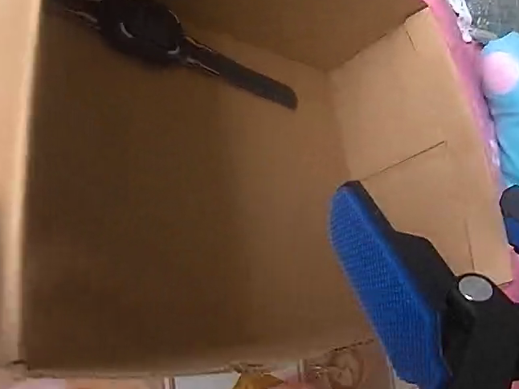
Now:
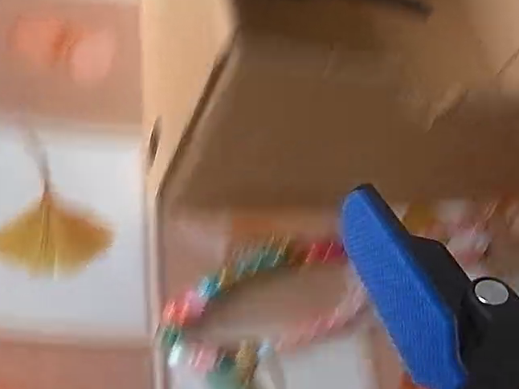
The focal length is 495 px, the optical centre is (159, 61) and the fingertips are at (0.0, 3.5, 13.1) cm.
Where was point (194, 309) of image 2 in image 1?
out of view
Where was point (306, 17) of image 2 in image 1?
[157, 100]
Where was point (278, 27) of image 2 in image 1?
[122, 113]
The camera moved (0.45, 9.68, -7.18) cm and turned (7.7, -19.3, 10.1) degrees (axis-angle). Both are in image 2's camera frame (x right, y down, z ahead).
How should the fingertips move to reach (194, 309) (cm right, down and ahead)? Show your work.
Match in image 1: out of view, so can't triangulate
Depth: about 18.6 cm
Right of the camera: about 1.5 cm
Down from the camera: about 10.2 cm
Offset = (right, down, depth) - fingertips = (1.5, 10.2, 18.6) - (0.0, 3.5, 13.1) = (1.5, 6.7, 5.5) cm
Between the fingers? no
